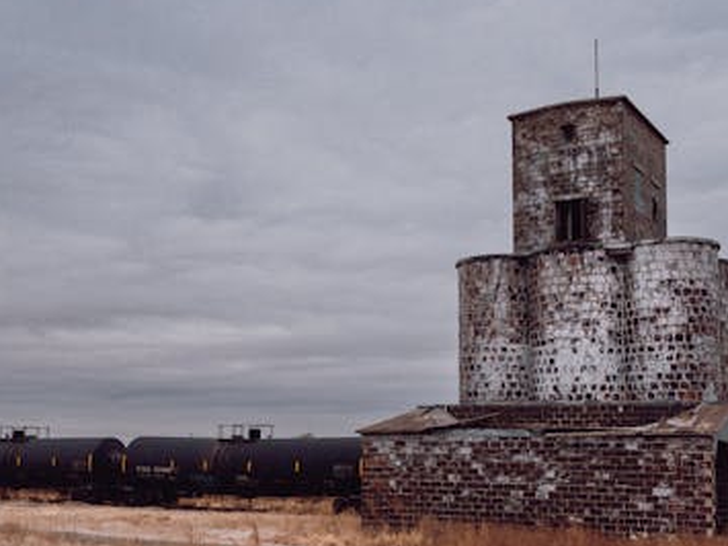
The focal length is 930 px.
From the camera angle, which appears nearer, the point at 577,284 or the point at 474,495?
the point at 474,495

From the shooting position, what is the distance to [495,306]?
2438cm

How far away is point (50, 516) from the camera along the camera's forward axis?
1082 inches

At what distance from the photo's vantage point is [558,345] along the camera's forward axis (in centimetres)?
2329

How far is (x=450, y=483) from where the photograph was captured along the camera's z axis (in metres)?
19.3

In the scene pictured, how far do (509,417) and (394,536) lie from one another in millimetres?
5127

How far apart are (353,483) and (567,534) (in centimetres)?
1434

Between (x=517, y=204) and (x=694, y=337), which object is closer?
(x=694, y=337)

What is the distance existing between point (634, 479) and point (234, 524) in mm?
11949

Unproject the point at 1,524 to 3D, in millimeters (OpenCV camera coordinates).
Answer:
(-8708, 6053, 22545)

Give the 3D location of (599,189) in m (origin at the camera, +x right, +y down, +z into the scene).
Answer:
(6.22, -2.17, 24.35)

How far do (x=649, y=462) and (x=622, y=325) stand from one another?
6221mm

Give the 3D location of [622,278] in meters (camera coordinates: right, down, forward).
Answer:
(6.42, 0.14, 22.90)

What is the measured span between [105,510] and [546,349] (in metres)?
15.8

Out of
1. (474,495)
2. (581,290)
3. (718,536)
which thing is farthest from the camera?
(581,290)

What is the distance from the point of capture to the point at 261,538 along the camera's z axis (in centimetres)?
2121

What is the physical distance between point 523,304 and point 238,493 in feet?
40.1

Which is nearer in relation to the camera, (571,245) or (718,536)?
(718,536)

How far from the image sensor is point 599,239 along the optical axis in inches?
948

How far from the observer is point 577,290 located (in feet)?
76.3

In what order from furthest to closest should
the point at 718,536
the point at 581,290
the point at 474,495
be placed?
1. the point at 581,290
2. the point at 474,495
3. the point at 718,536

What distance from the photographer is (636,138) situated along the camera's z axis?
25.2 meters

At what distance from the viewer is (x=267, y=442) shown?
31126mm
